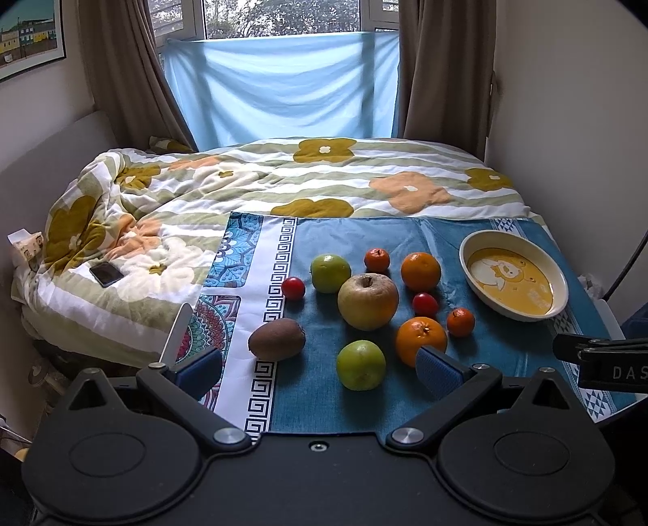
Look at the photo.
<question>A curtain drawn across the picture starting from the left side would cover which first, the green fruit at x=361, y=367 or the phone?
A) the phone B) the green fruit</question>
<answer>A</answer>
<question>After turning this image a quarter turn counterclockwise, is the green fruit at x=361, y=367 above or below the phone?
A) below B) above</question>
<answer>B</answer>
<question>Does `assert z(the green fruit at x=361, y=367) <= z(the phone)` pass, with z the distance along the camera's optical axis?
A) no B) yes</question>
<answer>B</answer>
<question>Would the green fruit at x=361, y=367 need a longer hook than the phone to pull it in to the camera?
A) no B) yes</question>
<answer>A</answer>
